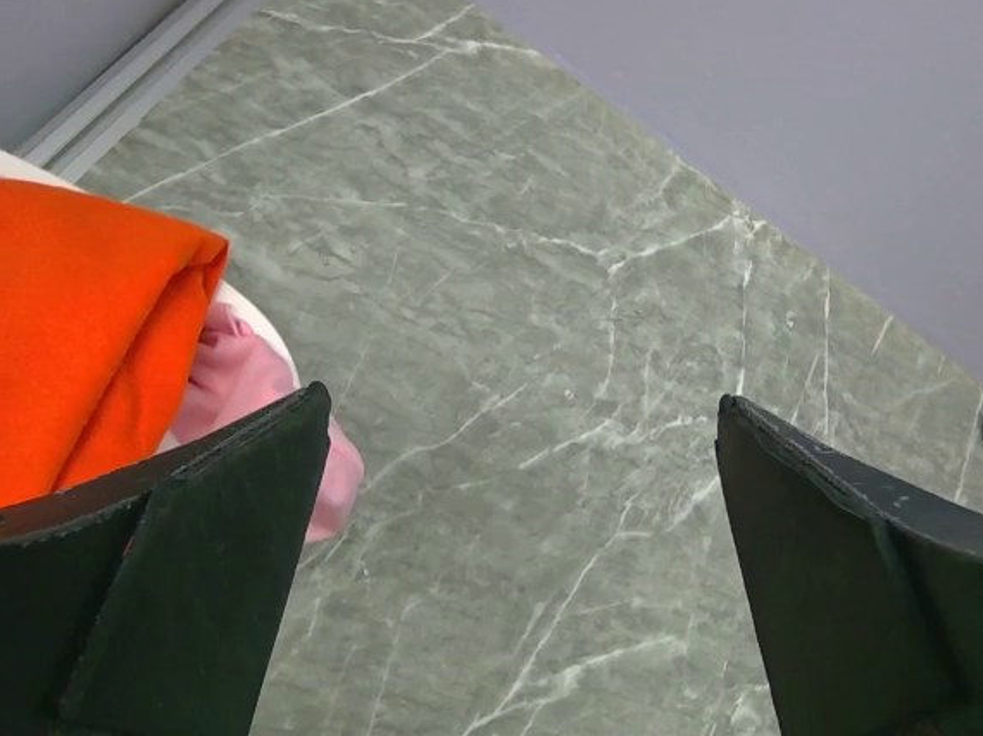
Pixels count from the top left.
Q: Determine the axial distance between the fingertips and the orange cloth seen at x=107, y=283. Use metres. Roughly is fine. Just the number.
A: 0.07
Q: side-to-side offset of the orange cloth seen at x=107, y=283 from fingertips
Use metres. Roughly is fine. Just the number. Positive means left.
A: +0.14
